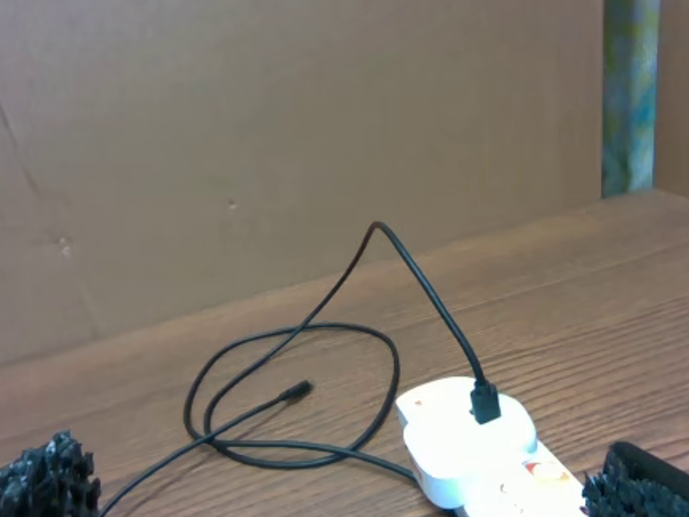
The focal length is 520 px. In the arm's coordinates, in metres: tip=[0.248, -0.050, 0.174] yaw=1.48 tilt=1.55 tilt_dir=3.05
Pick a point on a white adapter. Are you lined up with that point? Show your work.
White adapter: pixel (492, 476)
Going straight down, the gripper lands: below the image
Gap right in the image ~ 0.044 m
Gap up in the image ~ 0.127 m
Image right, in the arm's axes = (cos(yaw), sin(yaw)) = (cos(1.48), sin(1.48)) = (0.091, 0.996)
Image up, in the arm's axes = (-sin(yaw), cos(yaw)) = (-0.996, 0.091)
Move = gap right * image right + gap up * image up = 0.044 * (0.091, 0.996) + 0.127 * (-0.996, 0.091) = (-0.122, 0.055) m
Goal = tip + move = (0.248, -0.050) + (-0.122, 0.055) = (0.126, 0.005) m
Distance to move = sqrt((-0.122)**2 + 0.055**2) = 0.134 m
Lined up (within 0.02 m)? 0.134 >= 0.02, so no
